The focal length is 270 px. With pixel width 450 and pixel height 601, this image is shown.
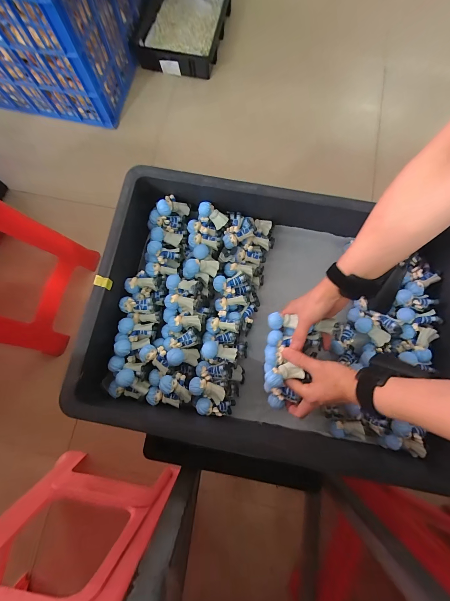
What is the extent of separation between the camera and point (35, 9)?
68.8cm

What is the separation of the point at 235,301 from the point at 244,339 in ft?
0.25

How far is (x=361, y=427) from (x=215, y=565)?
63.8 centimetres

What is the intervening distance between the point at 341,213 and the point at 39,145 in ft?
3.75

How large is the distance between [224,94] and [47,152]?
70.1 cm

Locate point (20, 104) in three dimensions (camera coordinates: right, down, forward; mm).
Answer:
(-769, -736, 1016)

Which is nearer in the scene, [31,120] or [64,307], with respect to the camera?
[64,307]

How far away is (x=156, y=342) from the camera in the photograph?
46.6 centimetres

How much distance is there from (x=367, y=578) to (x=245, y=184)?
962mm

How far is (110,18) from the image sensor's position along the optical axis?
0.91 m

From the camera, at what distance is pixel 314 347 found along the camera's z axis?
443mm

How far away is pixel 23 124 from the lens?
1012 mm

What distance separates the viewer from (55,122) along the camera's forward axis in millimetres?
1021

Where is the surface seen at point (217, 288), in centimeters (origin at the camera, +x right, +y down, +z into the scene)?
(-1.3, -2.0, 47.5)

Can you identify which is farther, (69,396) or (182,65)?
(182,65)

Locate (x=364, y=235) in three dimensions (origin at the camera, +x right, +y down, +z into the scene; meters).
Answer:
(0.179, -0.083, 0.349)

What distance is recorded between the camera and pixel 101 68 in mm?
910

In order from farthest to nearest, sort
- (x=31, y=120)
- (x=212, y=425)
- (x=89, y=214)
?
(x=31, y=120)
(x=89, y=214)
(x=212, y=425)

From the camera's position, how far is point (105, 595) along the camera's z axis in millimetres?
406

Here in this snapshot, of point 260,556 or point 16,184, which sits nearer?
point 260,556

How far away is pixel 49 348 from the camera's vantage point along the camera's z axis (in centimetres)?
76.4

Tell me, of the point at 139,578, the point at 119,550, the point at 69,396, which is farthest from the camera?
the point at 119,550

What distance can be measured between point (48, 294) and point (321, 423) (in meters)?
0.74
